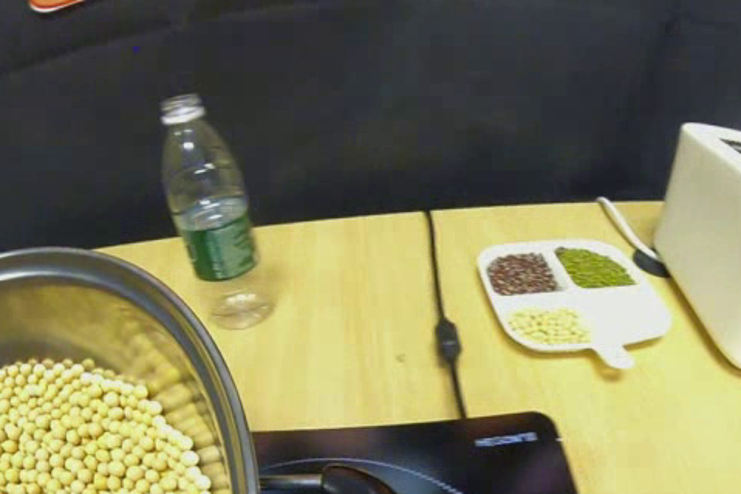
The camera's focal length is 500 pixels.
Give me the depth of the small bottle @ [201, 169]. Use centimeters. roughly 36.1 centimeters
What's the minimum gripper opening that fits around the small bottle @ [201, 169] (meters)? roughly 0.063 meters
